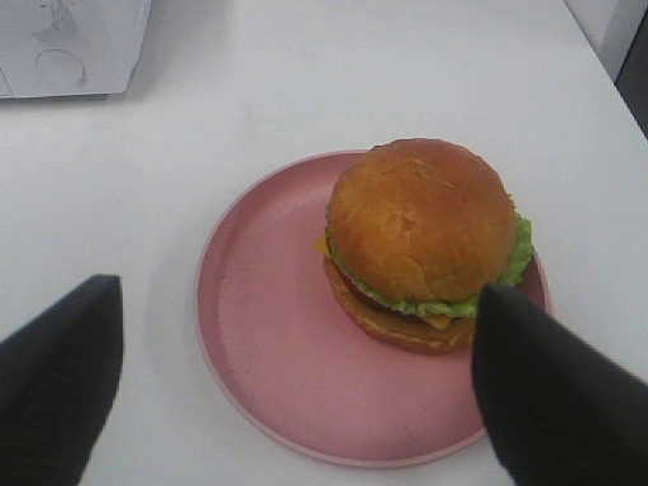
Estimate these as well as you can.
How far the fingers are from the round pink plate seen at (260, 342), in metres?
0.252 metres

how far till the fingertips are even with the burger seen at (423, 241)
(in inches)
6.6 inches

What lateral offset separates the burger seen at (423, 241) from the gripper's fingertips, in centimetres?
right 6.0 centimetres

